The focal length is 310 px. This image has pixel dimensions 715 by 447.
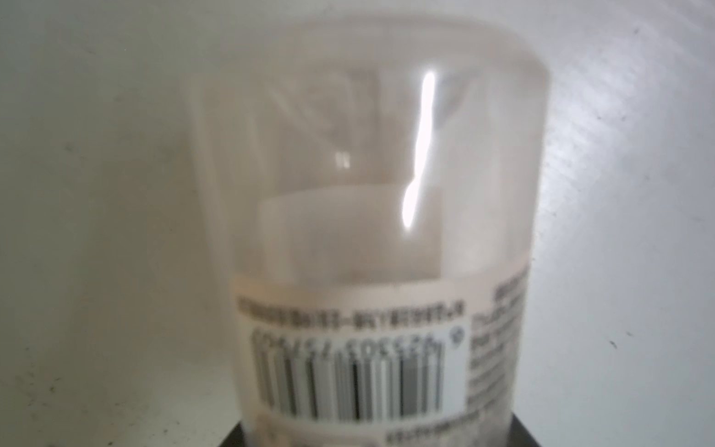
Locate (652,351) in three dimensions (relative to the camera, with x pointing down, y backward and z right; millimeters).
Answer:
(45, -107, 112)

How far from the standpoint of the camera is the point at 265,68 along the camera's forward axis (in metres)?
0.098

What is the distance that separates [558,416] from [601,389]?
1.9 cm

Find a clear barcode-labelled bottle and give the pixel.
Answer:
(370, 241)

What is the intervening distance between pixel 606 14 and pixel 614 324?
97 millimetres

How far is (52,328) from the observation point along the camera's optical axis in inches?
5.20

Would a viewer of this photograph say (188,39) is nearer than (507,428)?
No

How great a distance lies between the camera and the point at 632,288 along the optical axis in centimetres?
10.2

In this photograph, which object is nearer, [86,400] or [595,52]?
[595,52]

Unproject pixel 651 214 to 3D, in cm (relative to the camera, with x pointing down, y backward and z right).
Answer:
(-0.3, -9.5, 9.8)

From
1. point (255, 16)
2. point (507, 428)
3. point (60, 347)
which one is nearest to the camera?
point (507, 428)

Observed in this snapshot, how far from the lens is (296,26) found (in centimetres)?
9.4

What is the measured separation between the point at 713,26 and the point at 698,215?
0.174 feet

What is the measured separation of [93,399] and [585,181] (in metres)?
0.210

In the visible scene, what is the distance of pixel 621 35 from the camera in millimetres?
84

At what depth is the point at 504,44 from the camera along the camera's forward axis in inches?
3.48

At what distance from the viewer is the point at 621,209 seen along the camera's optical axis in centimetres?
9.6

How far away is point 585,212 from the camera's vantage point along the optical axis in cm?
9.8
